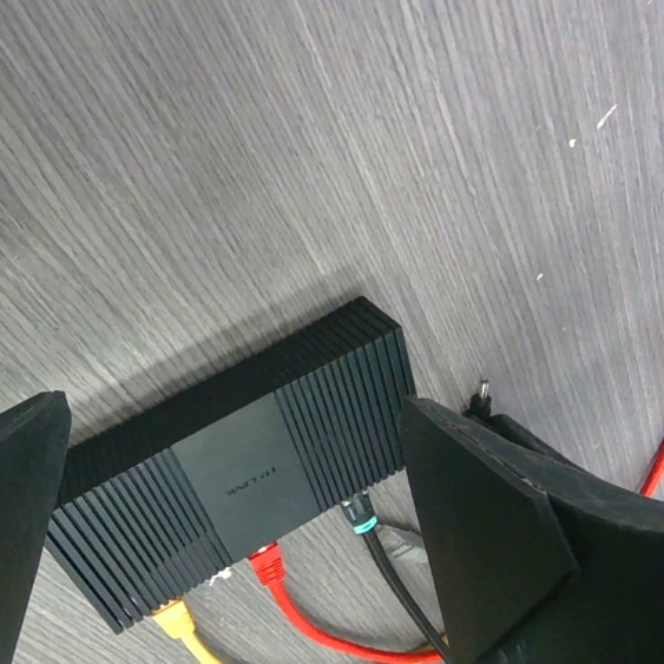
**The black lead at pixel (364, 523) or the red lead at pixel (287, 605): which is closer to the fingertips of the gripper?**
the black lead

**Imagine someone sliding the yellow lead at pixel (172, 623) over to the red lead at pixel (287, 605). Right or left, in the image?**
right

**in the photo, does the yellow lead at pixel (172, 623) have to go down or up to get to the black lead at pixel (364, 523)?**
up

